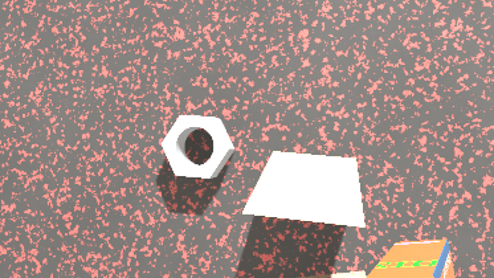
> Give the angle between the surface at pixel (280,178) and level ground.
76 deg
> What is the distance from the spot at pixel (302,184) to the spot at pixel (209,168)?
6.0 cm
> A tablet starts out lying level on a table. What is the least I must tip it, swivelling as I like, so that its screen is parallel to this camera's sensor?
9 deg
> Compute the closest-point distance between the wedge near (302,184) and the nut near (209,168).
2.1 cm
